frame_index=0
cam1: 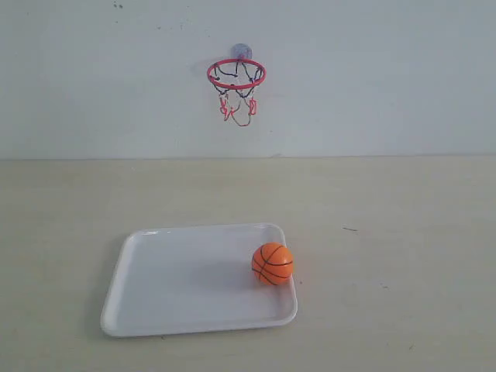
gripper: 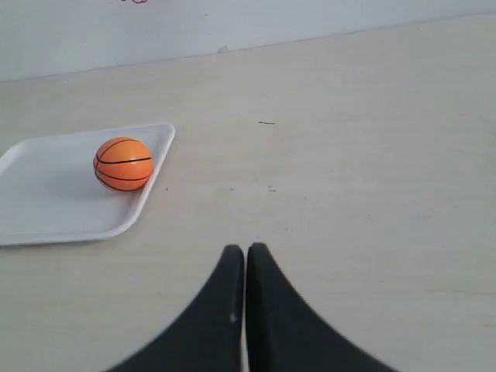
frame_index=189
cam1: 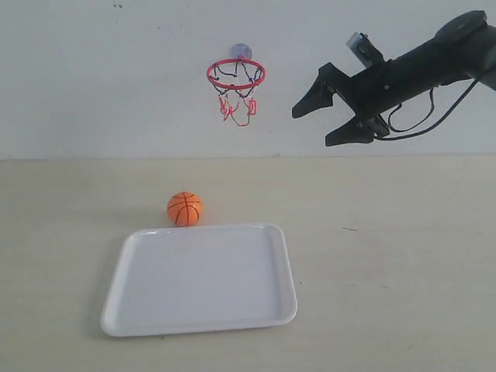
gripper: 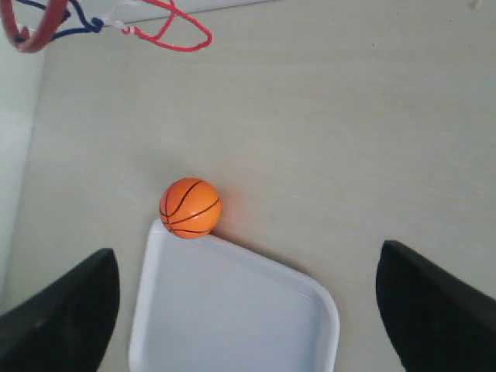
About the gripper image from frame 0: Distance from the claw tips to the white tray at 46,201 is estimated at 40.1cm.
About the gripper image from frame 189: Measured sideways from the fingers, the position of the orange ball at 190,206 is 4.6cm to the left.
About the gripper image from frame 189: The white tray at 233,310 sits 24.9cm from the gripper's fingertips.
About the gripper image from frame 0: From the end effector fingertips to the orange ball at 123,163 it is 31.4cm.
